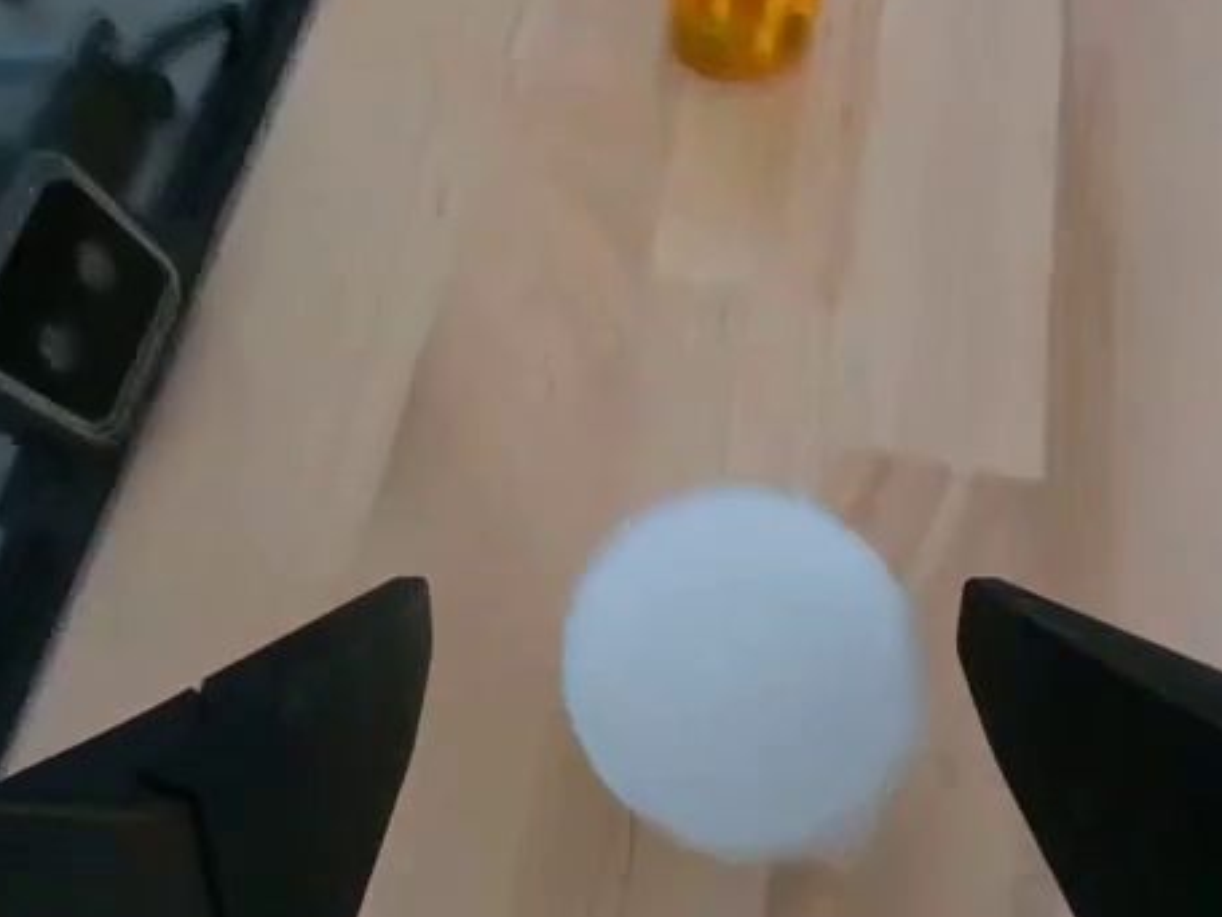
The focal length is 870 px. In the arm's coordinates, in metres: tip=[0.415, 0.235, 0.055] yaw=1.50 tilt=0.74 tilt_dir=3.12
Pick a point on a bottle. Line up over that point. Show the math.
Bottle: pixel (743, 663)
Going straight down, the gripper lands at: (704, 608)
Offset right in the picture ≈ 0.004 m
Offset up in the picture ≈ -0.007 m
Picture right, in the arm's axes = (cos(yaw), sin(yaw)) = (cos(1.50), sin(1.50)) = (0.071, 0.997)
Picture up, in the arm's axes = (-sin(yaw), cos(yaw)) = (-0.997, 0.071)
Move = offset right × picture right + offset up × picture up = 0.004 × (0.071, 0.997) + (-0.007) × (-0.997, 0.071) = (0.007, 0.003) m
Goal = tip + move = (0.415, 0.235) + (0.007, 0.003) = (0.422, 0.238) m
Length of the move = √(0.007² + 0.003²) = 0.008 m
Already lined up (within 0.02 m)? 0.008 < 0.02, so yes
